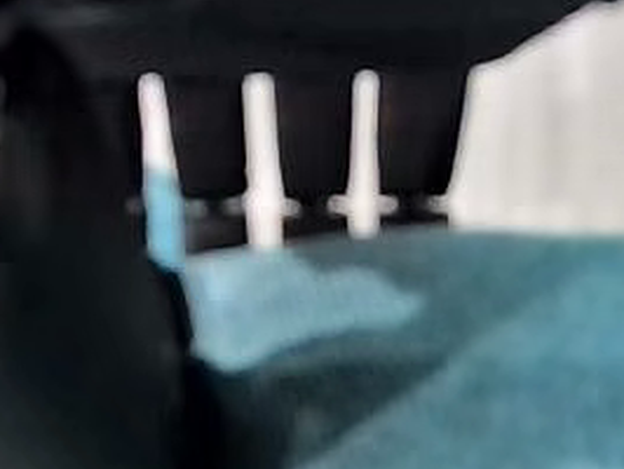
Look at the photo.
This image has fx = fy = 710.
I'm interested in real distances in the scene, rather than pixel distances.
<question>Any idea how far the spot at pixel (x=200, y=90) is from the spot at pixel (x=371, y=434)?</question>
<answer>Close to 63 mm.</answer>
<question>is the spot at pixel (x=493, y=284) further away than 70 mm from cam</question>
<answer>yes</answer>
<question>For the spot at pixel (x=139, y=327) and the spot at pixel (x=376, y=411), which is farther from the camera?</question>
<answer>The more distant is the spot at pixel (x=376, y=411).</answer>
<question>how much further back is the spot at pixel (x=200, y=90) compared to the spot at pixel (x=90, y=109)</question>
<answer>Estimated 55 mm.</answer>
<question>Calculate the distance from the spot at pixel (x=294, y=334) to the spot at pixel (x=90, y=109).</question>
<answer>Straight line: 49 mm.</answer>
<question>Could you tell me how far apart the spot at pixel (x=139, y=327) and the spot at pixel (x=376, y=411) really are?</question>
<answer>Best guess: 37 mm.</answer>
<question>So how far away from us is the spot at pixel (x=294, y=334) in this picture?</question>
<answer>Roughly 102 mm.</answer>
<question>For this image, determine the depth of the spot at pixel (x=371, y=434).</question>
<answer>93 mm, roughly.</answer>
